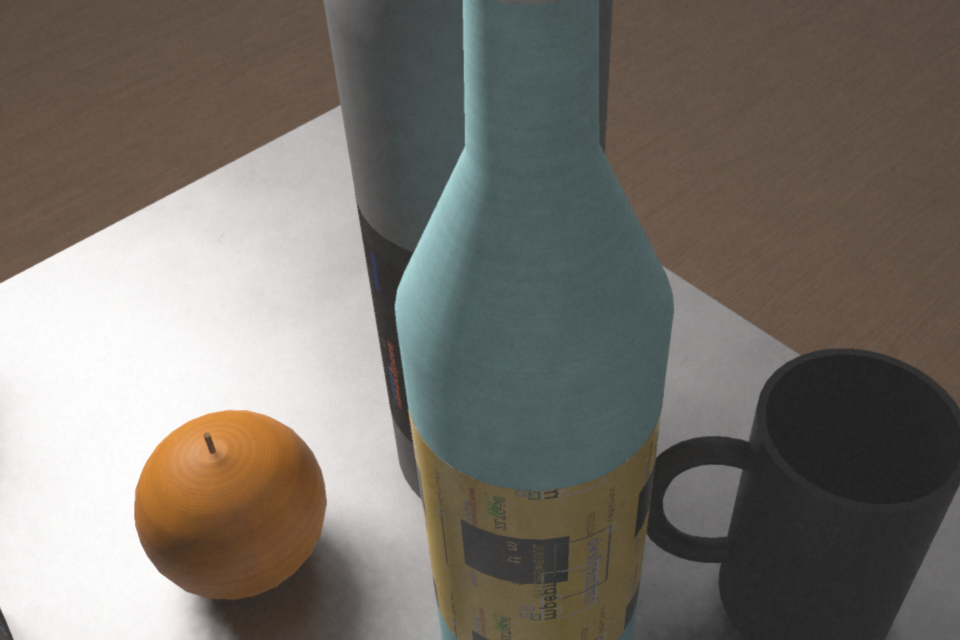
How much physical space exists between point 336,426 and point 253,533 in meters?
0.108

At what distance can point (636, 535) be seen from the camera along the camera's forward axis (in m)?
0.341

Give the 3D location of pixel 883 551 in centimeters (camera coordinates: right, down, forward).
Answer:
(13.1, 7.5, 35.0)

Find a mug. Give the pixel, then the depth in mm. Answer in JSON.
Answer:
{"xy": [808, 532], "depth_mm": 353}

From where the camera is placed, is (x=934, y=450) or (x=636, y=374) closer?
(x=636, y=374)

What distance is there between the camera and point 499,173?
0.246m

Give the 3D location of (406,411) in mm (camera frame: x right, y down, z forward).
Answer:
(-29, 37, 431)

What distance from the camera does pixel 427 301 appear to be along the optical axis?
10.78 inches

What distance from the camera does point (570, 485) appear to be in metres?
0.294

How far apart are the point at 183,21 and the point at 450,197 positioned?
79.03 inches

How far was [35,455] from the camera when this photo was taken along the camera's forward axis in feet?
1.638

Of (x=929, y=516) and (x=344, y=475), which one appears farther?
(x=344, y=475)

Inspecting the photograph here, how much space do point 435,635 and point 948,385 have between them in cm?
115.6

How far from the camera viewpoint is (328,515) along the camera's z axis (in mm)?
470

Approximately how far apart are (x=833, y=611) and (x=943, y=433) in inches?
2.88

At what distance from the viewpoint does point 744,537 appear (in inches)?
15.36

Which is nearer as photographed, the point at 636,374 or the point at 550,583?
the point at 636,374

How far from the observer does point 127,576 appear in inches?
17.84
